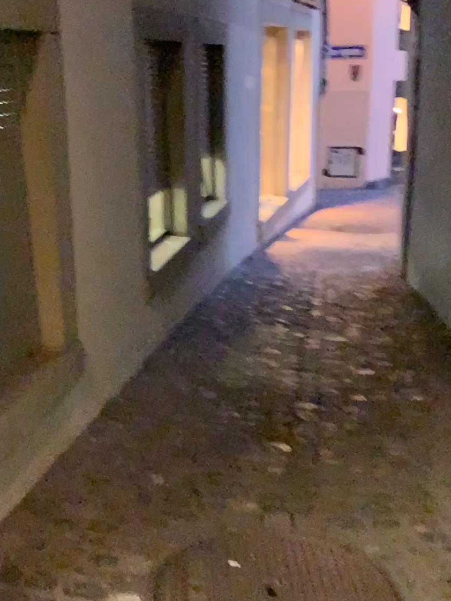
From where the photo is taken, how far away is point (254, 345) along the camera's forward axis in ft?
16.0

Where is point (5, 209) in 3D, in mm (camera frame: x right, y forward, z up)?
(-755, 2907, 313)

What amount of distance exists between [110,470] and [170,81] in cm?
250

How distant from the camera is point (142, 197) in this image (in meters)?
4.26

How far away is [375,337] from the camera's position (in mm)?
5038

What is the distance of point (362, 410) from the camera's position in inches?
152

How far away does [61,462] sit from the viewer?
318 centimetres

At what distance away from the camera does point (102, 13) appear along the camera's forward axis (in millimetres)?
3527

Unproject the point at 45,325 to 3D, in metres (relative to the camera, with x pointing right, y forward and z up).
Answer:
(-0.68, 3.22, -0.10)

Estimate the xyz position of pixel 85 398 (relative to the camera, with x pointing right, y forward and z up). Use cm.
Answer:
(-59, 359, -41)

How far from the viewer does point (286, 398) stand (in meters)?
4.04

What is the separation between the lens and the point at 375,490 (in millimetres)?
3063

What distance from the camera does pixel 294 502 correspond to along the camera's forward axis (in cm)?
297
